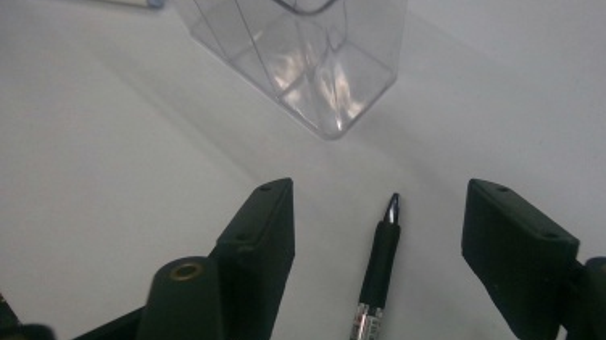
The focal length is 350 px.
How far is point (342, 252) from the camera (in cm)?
17.0
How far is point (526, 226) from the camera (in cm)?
7.4
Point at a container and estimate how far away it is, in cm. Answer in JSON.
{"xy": [310, 41], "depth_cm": 11.7}
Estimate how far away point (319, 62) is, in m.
0.131
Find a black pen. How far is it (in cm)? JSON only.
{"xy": [377, 273], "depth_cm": 15.6}
